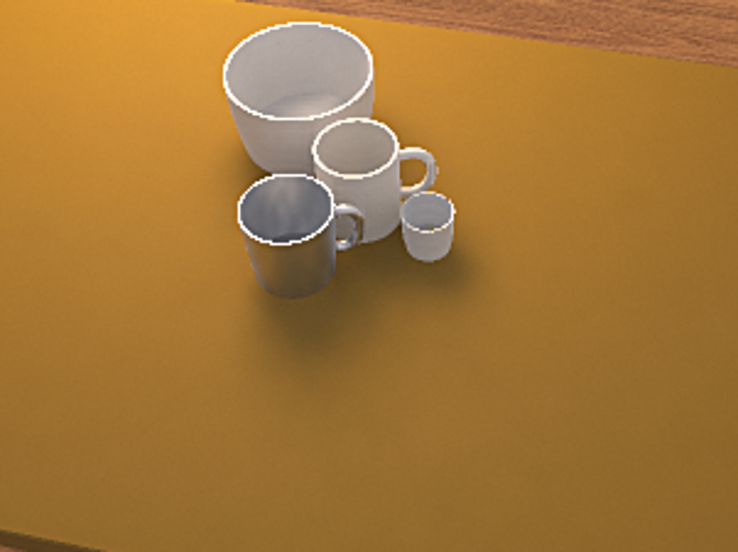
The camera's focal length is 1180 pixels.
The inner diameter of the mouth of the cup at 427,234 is 4.8 centimetres.
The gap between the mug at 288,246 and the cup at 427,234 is 3.4 centimetres.
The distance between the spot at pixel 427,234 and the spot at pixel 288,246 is 13.6 centimetres.
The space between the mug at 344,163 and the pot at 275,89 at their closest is 1.5 centimetres.
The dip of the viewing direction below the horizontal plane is 50 deg.
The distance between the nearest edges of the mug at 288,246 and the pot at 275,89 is 6.6 centimetres.
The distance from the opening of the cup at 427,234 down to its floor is 4.1 centimetres.
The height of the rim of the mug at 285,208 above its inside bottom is 7.5 centimetres.
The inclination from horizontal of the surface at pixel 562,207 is 0 deg.
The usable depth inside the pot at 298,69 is 8.7 centimetres.
